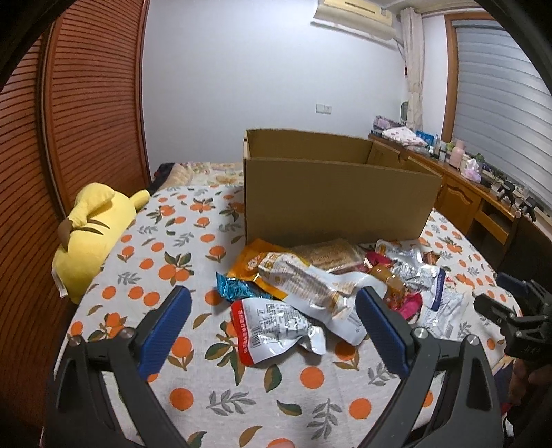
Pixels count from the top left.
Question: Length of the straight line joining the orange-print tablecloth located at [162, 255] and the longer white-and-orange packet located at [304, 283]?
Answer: about 19.2 centimetres

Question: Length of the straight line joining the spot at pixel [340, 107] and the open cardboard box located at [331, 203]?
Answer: about 217.4 centimetres

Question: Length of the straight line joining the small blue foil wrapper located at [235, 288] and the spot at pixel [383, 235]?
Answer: about 24.1 centimetres

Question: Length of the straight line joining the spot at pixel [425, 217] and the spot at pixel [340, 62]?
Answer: about 220.0 centimetres

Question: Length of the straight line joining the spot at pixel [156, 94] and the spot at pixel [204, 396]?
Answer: about 235.3 centimetres

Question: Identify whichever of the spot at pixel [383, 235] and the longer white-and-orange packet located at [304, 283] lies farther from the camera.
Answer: the spot at pixel [383, 235]

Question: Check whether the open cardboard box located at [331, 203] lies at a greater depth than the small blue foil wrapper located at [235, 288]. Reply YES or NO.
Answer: YES

